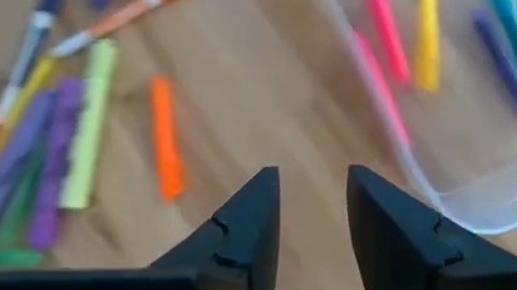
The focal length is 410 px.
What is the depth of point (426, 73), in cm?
27.3
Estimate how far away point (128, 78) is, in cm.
30.1
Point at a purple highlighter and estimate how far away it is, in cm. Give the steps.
Position in the image: (43, 231)
Edges: (40, 250), (74, 80)
Apparent size = √((74 - 40)² + (250 - 80)²) = 173 px
Physical size ≈ 12.0 cm
Distance = focal length × physical size / apparent size = 410 × 12.0 / 173 = 28.4 cm
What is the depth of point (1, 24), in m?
0.317
